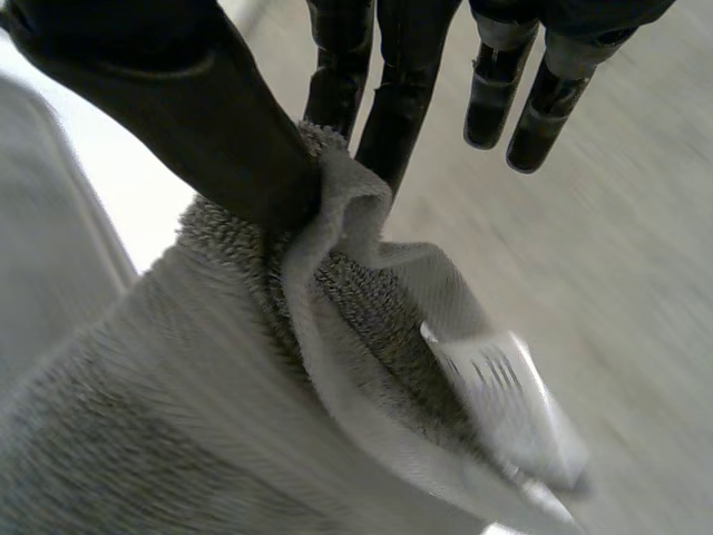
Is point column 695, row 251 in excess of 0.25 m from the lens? yes
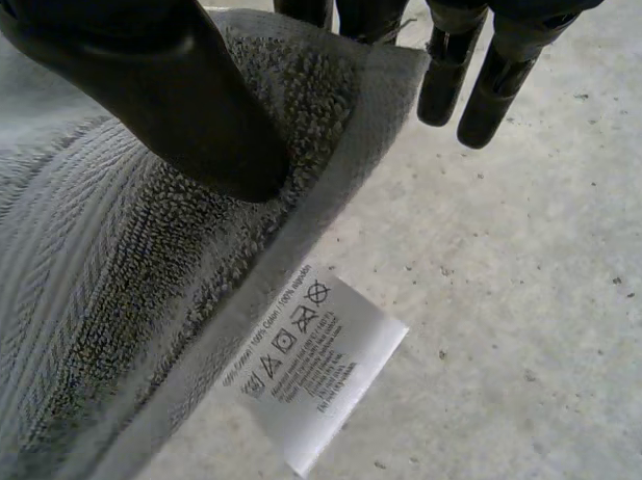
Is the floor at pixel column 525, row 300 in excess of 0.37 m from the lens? yes
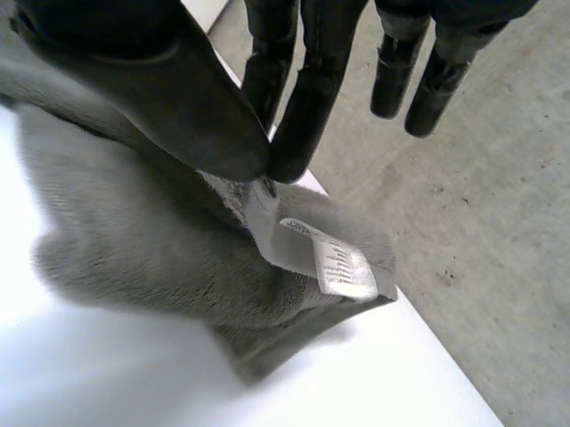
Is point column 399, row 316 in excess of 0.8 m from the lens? no
